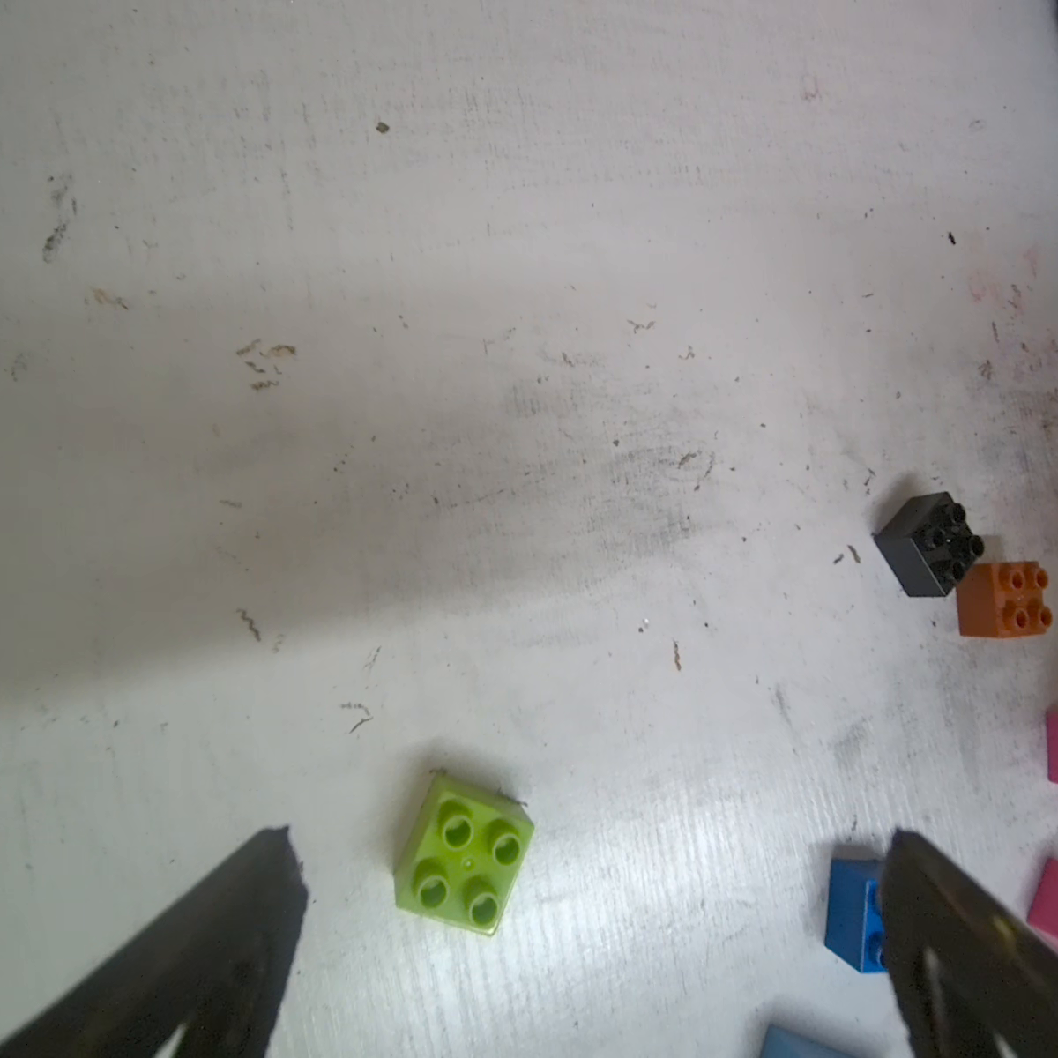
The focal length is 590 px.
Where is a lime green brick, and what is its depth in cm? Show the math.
Location: (466, 855)
Endpoints: (409, 835), (517, 877)
Span in the image = sqrt((517 - 409)**2 + (877 - 835)**2) = 116 px
True span ~ 3.5 cm
Depth = focal length * true span / span in the image = 590 * 3.5 / 116 = 17.8 cm
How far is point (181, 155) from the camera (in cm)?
18.6
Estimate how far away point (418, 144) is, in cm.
21.2
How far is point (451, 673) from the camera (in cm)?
19.7
